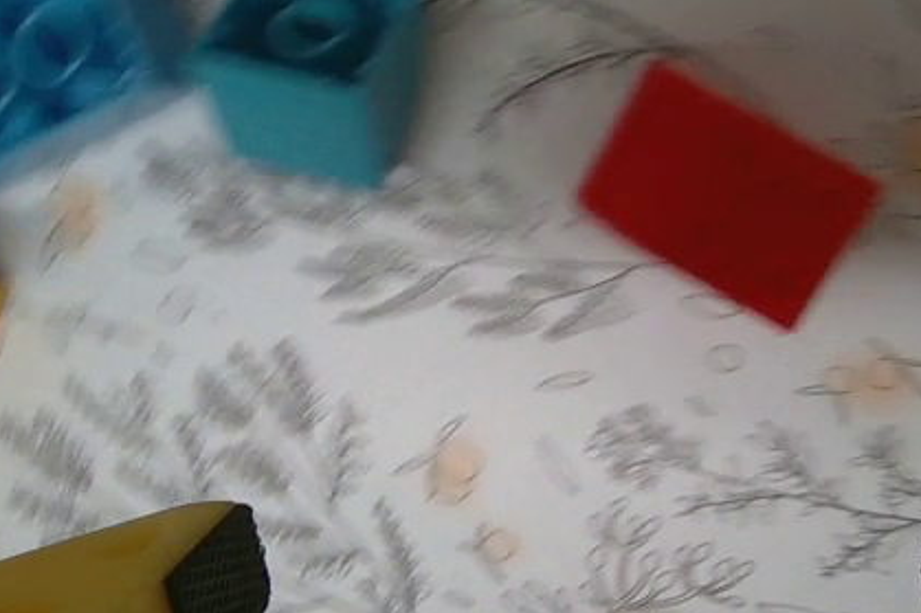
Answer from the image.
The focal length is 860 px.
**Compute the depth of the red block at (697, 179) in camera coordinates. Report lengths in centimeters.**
15.2 cm.

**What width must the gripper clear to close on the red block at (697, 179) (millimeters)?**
30 mm.

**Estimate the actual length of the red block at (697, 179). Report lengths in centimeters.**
4.7 cm.

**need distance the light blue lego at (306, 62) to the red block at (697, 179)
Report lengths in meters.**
0.072 m.

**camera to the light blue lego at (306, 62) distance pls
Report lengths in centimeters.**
15.0 cm.

